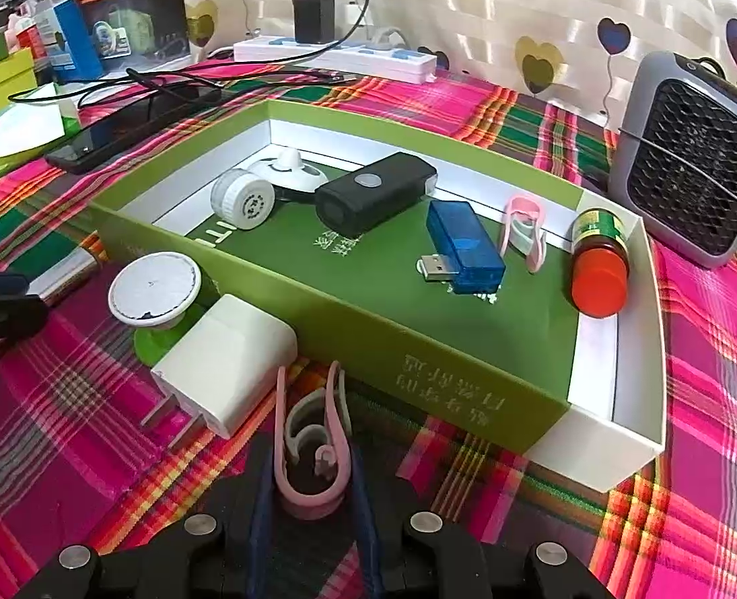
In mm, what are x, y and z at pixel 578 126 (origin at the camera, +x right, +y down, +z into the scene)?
(243, -198, 399)

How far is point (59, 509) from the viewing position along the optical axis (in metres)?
0.09

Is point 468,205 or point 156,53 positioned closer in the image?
point 468,205

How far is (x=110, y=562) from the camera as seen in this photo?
0.187 feet

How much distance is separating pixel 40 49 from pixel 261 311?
72.6 centimetres

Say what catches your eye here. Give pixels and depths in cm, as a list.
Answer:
- white cap [243, 199]: 18.0 cm
- white-and-green suction disc [155, 290]: 12.4 cm
- blue USB stick [465, 250]: 17.5 cm
- green box [310, 320]: 13.0 cm
- white charger plug [229, 367]: 12.0 cm
- pink clip [310, 462]: 11.5 cm

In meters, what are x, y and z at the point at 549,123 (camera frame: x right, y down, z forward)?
(0.197, -0.188, 0.385)

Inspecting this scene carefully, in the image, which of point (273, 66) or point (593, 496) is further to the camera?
point (273, 66)

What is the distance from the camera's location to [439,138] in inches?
8.61

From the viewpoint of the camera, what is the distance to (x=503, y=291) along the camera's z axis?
0.18 m

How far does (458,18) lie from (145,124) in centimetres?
39.3

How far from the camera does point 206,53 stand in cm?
49.7

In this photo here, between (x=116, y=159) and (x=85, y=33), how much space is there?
1.308 feet

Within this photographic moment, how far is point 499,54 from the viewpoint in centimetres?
44.0

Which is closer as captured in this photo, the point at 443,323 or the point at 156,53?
the point at 443,323

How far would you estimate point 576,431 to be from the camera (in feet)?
0.35

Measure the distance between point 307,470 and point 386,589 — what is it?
0.06m

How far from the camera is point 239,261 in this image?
128 mm
